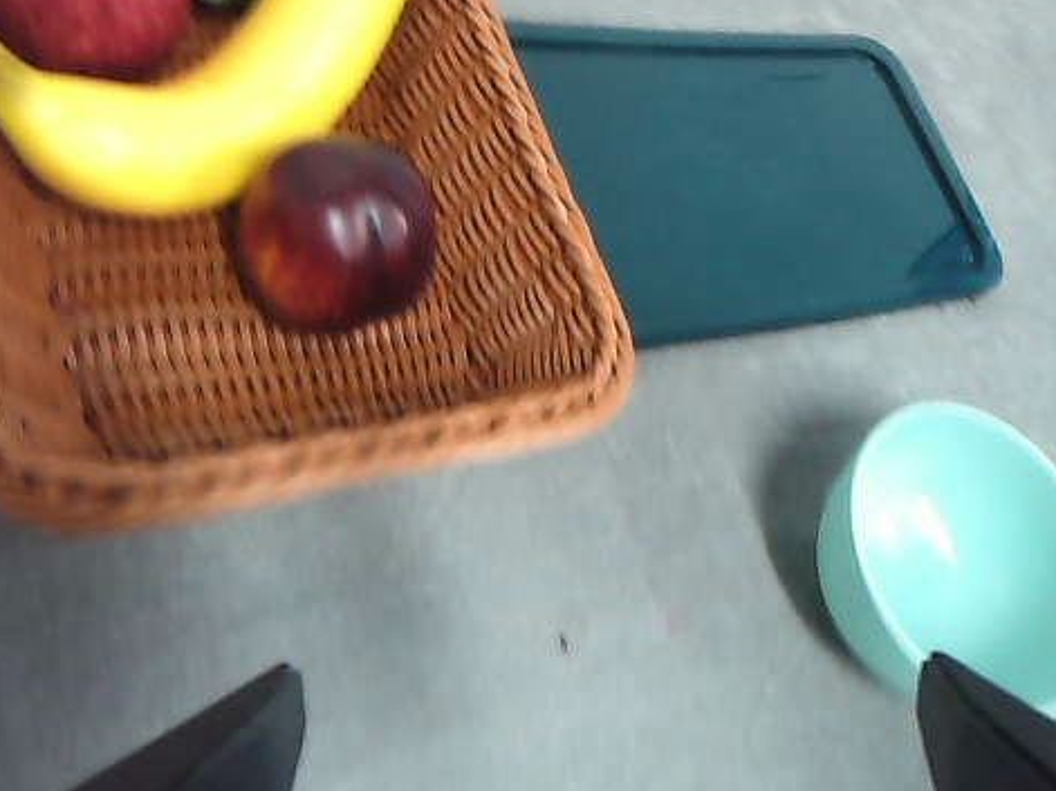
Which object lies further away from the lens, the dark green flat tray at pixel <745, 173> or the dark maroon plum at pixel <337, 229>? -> Probably the dark green flat tray.
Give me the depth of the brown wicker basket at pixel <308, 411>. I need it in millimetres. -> Estimated at 345 millimetres.
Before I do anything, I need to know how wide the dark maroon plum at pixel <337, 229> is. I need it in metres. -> About 0.066 metres.
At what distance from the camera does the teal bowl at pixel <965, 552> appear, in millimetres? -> Around 449 millimetres.
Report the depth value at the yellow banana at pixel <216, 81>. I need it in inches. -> Estimated at 12.8 inches.
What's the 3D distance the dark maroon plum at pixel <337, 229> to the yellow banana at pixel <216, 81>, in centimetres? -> My estimate is 7.1 centimetres.
